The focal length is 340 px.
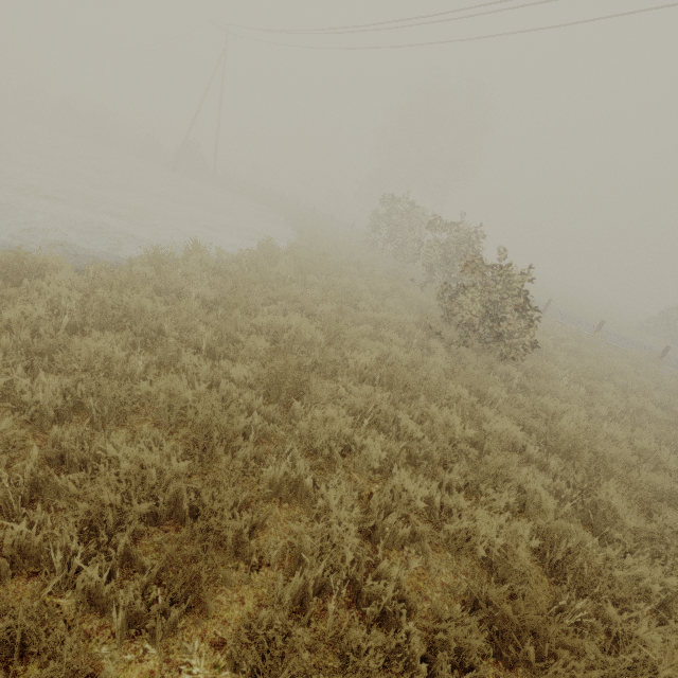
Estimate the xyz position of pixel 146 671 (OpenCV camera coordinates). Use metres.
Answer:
(-1.15, 1.99, 2.03)

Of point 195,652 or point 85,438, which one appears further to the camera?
point 85,438

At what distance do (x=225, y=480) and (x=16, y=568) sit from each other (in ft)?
4.51

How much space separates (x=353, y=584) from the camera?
2789 mm

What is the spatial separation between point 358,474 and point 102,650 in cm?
260

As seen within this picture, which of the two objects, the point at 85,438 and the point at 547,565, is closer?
the point at 85,438

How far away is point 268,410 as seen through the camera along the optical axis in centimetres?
420

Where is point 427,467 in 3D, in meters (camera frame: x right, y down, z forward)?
(1.12, 1.63, 4.29)

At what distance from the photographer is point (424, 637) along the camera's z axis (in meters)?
2.66

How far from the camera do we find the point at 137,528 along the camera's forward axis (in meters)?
2.47

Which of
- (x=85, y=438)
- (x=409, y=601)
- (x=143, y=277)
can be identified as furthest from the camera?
(x=143, y=277)

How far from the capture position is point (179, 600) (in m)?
2.23

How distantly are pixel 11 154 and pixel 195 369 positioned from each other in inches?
826

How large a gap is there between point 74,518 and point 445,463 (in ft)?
13.4

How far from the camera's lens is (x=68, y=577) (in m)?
2.21

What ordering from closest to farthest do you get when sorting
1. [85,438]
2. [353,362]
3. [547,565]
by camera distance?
[85,438], [547,565], [353,362]

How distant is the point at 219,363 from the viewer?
4711mm

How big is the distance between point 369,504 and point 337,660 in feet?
5.28

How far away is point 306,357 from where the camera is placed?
564 centimetres

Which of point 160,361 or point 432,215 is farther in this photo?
point 432,215

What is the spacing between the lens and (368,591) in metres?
2.59

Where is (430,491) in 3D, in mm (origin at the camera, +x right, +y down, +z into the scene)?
(1038, 1723, 3842)

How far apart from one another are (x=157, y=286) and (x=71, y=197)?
32.1ft
